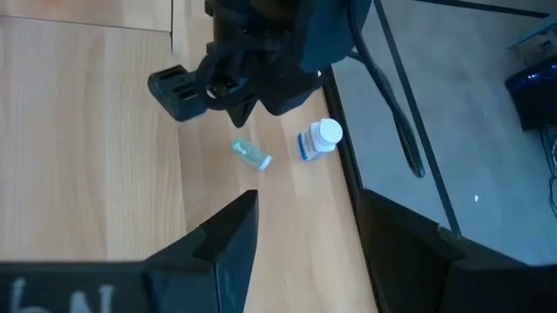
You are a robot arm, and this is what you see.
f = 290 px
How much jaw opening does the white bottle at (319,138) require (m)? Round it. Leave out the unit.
0.05
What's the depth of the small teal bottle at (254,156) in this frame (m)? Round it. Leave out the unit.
0.45
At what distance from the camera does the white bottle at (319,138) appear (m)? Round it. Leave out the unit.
0.42
